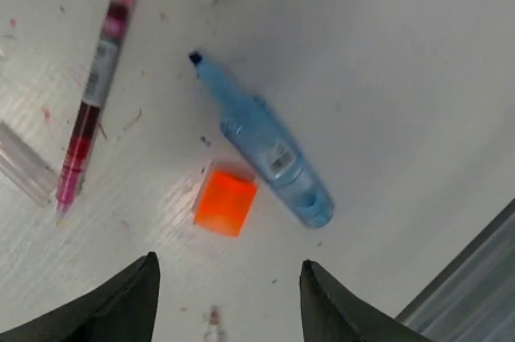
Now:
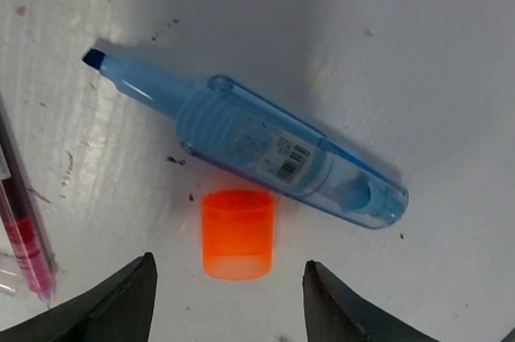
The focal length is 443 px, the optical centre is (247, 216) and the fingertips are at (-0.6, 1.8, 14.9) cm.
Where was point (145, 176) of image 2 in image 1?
[181, 143]
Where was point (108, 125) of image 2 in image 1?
[176, 101]
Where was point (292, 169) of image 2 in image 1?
[279, 165]
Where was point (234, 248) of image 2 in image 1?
[220, 212]
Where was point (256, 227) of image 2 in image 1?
[240, 202]
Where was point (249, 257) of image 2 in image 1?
[227, 221]
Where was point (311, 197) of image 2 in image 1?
[283, 189]
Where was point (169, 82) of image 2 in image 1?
[232, 89]
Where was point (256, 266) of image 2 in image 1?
[232, 227]
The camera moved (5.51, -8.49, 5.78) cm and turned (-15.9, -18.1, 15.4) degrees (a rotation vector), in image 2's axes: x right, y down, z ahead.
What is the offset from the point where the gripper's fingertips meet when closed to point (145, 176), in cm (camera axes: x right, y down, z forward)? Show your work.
In image 1: (181, 143)
Lens distortion: small
Corrected for the turn = (181, 143) rotated by (15.9, 18.1, -15.4) degrees = (285, 11)
Parallax in y = 11 - 176 = -165 px
Pixels from centre = 11 - 216 = -205 px
Depth = (focal length * move down - pixels from centre * move ahead) / parallax = (443 * (-8.49) - (-205) * 5.78) / (-165) = (-3761.07 - (-1184.9)) / (-165) = -2576.17 / (-165) = 15.6 cm
Right of the camera = (x - centre x) * depth / focal length = (145 - 247) * 15.6 / 443 = -3.6 cm
Down from the camera = (y - centre y) * depth / focal length = (176 - 216) * 15.6 / 443 = -1.4 cm
From the fingertips = (right, down, depth) - fingertips = (-3.6, -1.4, 15.6) - (-0.6, 1.8, 14.9) = (-3.0, -3.2, 0.7) cm
Between the fingers? no
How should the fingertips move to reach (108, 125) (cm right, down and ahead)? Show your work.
In image 1: (176, 101)
Lens distortion: small
Corrected for the turn = (176, 101) rotated by (15.9, 18.1, -15.4) degrees = (267, -34)
Parallax in x = 267 - 108 = 159 px
Pixels from centre = 267 - 247 = 20 px
Depth = (focal length * move right - pixels from centre * move ahead) / parallax = (443 * 5.51 - 20 * 5.78) / 159 = (2440.93 - 115.6) / 159 = 2325.33 / 159 = 14.6 cm
Right of the camera = (x - centre x) * depth / focal length = (108 - 247) * 14.6 / 443 = -4.6 cm
Down from the camera = (y - centre y) * depth / focal length = (125 - 216) * 14.6 / 443 = -3.0 cm
From the fingertips = (right, down, depth) - fingertips = (-4.6, -3.0, 14.6) - (-0.6, 1.8, 14.9) = (-4.0, -4.8, -0.3) cm
Between the fingers? no
